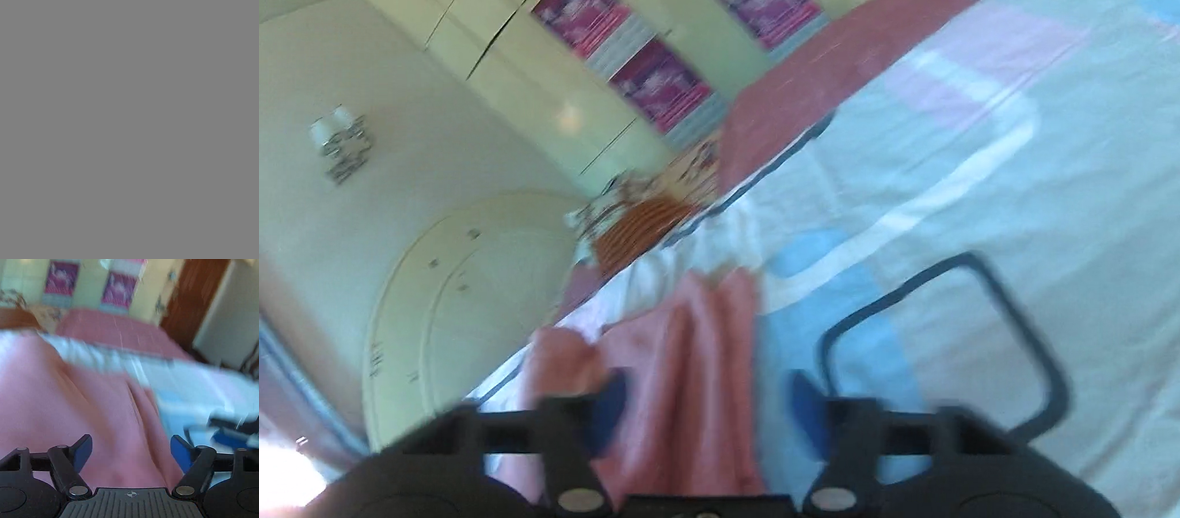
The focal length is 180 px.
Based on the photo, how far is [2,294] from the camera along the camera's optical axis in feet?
3.816

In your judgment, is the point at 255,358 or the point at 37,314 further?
the point at 255,358

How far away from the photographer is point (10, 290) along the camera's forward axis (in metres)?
1.688

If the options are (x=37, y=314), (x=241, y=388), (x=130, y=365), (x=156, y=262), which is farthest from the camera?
(x=156, y=262)

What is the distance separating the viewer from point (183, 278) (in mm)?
2538

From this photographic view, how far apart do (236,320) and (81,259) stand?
8.206 ft

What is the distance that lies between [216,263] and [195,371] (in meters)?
3.128

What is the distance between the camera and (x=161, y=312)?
2754 millimetres

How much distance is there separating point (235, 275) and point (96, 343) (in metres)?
3.056

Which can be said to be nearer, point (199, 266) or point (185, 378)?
point (185, 378)

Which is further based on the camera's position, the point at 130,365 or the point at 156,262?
the point at 156,262

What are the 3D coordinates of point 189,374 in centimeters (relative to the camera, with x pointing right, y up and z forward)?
(17.8, 4.1, 52.0)

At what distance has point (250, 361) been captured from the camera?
2.226 metres

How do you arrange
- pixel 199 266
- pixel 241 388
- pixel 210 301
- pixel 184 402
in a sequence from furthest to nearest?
pixel 210 301
pixel 199 266
pixel 241 388
pixel 184 402

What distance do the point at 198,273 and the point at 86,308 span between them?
7.095ft

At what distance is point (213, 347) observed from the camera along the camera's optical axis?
119.79 inches

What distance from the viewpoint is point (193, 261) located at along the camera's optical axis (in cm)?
233.9

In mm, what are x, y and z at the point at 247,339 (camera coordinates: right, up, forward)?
(1805, 779, 2338)

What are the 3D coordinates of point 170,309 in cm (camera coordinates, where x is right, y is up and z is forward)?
(69.3, 135.8, 290.3)

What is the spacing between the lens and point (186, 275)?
8.246 ft

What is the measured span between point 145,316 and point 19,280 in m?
1.787

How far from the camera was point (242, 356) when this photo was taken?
2421mm

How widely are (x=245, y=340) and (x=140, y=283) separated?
1784 mm
